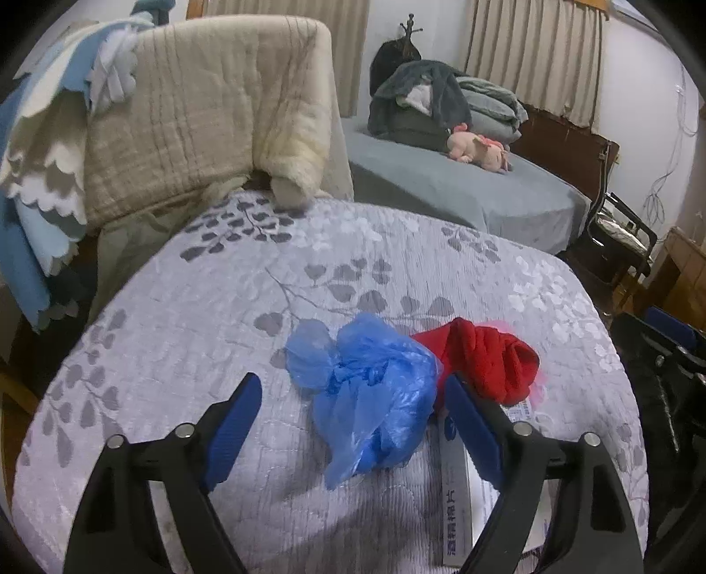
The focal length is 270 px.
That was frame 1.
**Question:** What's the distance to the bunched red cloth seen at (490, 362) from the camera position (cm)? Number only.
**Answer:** 13.9

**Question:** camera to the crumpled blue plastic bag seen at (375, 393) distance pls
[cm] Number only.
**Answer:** 12.5

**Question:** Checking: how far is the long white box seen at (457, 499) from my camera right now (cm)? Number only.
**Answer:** 10.5

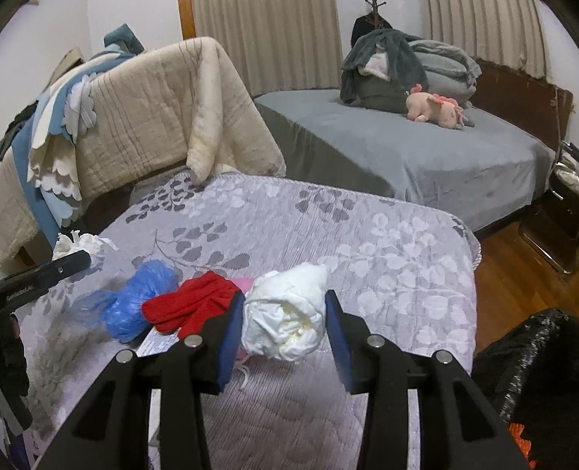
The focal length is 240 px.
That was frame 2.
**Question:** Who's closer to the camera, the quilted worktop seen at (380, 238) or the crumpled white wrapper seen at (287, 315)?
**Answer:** crumpled white wrapper

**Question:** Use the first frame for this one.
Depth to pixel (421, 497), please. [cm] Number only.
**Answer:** 12.1

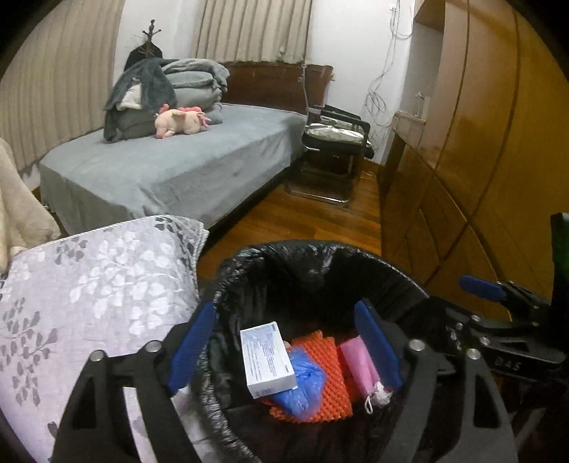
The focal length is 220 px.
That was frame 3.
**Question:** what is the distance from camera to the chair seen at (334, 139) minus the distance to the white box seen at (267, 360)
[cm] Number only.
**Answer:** 100.0

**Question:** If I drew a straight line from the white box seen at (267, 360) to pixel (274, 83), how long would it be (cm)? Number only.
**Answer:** 241.6

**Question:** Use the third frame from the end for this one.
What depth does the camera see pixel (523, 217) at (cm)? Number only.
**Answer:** 71.6

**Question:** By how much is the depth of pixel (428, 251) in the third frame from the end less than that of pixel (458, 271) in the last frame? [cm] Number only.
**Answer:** 8.3

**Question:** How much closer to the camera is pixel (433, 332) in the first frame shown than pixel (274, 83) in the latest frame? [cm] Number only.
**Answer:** 165.0

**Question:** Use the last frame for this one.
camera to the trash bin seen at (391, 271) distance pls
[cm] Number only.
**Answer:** 31.0

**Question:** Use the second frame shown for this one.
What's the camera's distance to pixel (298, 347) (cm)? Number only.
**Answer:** 9.9

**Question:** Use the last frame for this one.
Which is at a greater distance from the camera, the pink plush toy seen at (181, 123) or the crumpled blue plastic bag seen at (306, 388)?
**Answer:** pink plush toy

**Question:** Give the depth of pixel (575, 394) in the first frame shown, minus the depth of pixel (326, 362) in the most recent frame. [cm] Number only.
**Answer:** -10.2

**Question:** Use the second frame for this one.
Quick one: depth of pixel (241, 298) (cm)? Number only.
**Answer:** 11.2

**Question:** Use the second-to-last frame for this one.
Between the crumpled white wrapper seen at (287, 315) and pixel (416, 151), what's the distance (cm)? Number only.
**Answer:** 64.0

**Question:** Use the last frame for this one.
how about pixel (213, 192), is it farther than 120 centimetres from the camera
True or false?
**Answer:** false

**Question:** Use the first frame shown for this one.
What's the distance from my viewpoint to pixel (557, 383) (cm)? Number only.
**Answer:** 18.3

